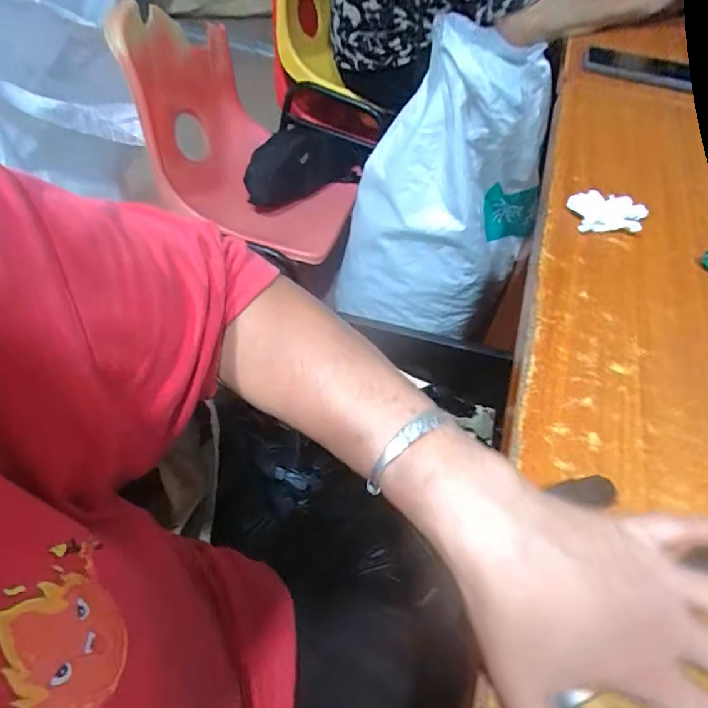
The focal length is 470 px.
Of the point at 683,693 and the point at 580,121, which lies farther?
the point at 580,121

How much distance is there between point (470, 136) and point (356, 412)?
54.7 centimetres

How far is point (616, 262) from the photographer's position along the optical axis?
44.6cm

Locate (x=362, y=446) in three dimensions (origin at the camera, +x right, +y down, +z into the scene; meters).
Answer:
(0.004, 0.049, 0.248)

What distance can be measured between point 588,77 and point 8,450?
84.5 centimetres

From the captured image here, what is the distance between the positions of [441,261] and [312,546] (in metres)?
0.475

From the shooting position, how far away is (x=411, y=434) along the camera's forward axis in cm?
24.2

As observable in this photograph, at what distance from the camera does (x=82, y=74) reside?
77.6cm

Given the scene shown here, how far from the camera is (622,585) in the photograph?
0.215 meters

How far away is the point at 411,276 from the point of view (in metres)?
0.797

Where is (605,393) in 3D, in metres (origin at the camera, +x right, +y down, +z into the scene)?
(0.189, 0.030, 0.354)

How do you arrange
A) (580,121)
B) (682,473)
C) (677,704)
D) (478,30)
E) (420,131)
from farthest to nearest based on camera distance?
(478,30), (420,131), (580,121), (682,473), (677,704)

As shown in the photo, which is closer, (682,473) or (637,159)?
(682,473)

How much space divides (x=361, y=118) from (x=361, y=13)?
0.202m

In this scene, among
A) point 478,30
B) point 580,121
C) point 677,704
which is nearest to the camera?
point 677,704

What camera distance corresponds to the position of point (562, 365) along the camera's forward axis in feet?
1.202

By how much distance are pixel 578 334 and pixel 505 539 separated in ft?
0.762

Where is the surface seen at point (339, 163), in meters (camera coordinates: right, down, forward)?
(-0.030, -0.411, 1.017)

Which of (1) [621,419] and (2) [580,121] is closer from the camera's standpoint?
(1) [621,419]

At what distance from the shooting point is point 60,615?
0.565 feet

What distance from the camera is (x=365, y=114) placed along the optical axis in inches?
41.55

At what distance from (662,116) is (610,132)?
0.345 feet

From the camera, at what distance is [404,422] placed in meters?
0.246
